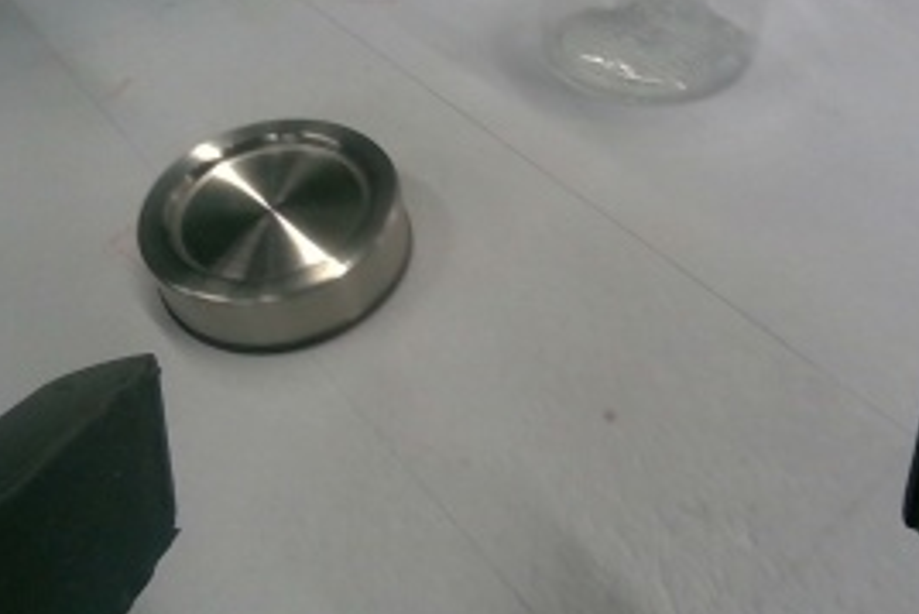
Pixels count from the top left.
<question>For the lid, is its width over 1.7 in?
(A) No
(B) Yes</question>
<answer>(B)</answer>
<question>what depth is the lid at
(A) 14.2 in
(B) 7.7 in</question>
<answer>(B)</answer>
